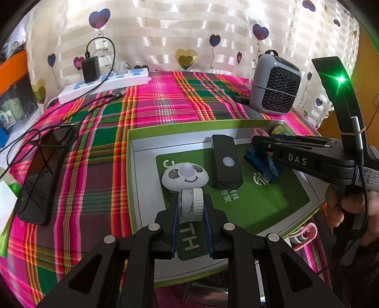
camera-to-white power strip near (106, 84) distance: 273 mm
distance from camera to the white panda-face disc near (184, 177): 128 mm
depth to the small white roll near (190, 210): 106 mm
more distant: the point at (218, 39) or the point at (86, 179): the point at (218, 39)
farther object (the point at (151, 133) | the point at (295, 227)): the point at (151, 133)
